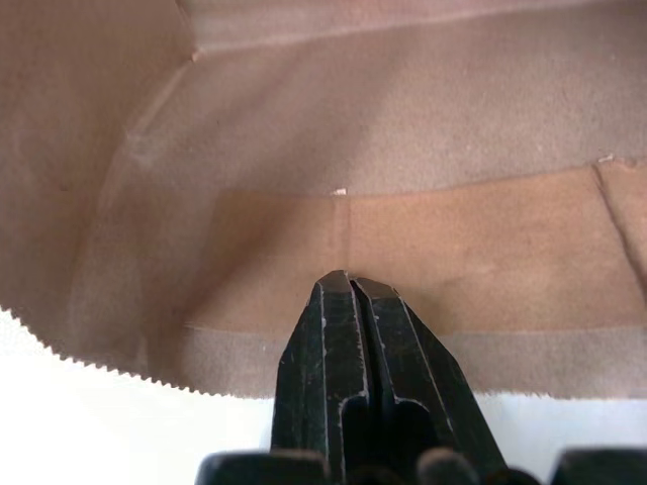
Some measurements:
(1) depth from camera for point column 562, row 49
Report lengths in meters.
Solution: The depth is 0.13 m.
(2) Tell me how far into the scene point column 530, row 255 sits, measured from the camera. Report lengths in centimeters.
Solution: That's 10 cm.
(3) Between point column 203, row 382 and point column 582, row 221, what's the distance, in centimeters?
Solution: Close to 10 cm.
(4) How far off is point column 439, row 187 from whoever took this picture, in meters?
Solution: 0.12 m, roughly.
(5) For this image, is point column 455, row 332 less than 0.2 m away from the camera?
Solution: yes
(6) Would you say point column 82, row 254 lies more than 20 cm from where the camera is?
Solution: no
